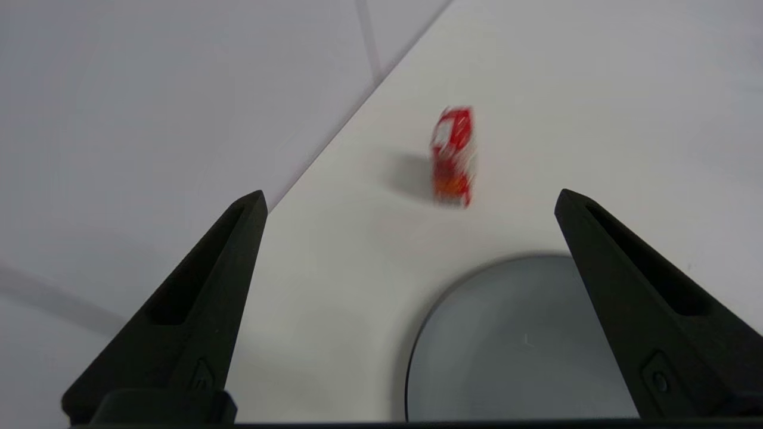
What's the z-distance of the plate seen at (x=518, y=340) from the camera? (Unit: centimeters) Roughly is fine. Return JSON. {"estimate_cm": 30}
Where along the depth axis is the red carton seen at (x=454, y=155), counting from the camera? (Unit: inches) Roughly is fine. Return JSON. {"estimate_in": 13}
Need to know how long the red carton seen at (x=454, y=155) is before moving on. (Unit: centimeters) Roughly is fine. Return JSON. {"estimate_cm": 10}
